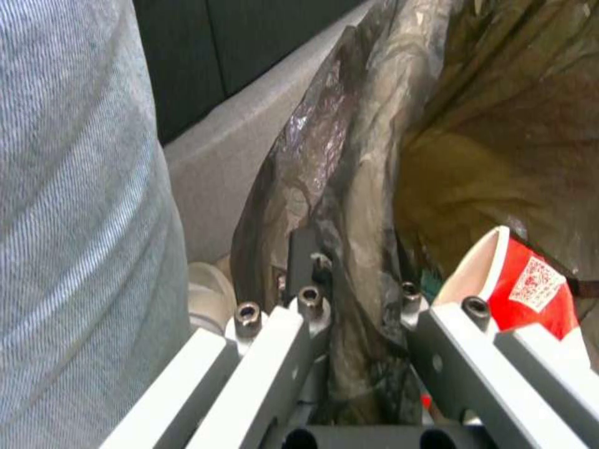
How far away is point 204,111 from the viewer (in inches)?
16.01

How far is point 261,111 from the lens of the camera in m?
0.44

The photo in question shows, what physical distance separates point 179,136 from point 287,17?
20.7 centimetres

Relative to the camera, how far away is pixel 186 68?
0.36 m

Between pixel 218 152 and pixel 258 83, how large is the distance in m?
0.10

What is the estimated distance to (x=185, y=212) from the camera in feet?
1.43

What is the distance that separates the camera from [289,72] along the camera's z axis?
466mm

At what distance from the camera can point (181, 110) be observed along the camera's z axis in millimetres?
382

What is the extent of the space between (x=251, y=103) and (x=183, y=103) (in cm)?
9.4

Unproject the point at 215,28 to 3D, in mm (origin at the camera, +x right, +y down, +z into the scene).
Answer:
(-102, -181, 370)

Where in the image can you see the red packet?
(524, 283)

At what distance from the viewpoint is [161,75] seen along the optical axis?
0.34 m

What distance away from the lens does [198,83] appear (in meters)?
0.38

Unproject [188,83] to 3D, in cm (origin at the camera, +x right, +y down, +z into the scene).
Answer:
(-13.7, -13.2, 37.3)

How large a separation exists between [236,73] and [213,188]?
0.13 meters
